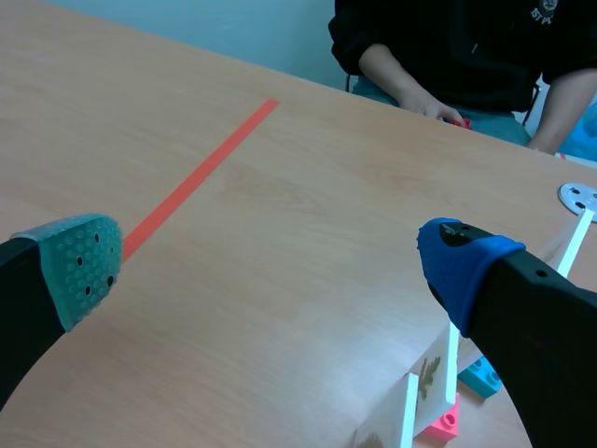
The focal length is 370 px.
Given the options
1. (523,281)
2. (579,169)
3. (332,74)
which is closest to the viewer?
(523,281)

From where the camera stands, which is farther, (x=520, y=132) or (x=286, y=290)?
(x=520, y=132)

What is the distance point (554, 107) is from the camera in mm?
763

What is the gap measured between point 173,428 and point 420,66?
2.614ft

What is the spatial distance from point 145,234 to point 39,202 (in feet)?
0.429

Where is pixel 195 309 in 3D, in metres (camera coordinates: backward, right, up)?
(-0.332, -0.099, -0.079)

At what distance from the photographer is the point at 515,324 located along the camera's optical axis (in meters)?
0.077

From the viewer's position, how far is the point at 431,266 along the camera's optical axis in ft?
0.349

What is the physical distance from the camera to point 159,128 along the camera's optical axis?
504mm

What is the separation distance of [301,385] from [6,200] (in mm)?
373

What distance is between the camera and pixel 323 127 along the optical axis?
0.542 meters

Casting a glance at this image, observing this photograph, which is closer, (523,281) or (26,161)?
(523,281)

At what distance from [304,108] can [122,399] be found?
1.488 ft

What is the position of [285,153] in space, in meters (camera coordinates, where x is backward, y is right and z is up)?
(-0.495, -0.025, 0.093)

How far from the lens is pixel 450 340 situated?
0.772 ft

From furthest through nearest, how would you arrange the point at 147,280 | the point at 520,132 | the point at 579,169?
the point at 520,132 > the point at 579,169 > the point at 147,280

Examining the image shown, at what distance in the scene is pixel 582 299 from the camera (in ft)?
0.203

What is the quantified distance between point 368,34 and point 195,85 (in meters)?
0.430

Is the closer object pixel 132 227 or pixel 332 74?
pixel 132 227

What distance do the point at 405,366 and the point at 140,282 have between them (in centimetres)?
25.5

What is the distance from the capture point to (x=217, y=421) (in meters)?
0.274

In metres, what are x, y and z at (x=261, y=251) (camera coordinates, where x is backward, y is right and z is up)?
(-0.383, -0.045, -0.031)

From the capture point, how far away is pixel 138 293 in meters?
0.336
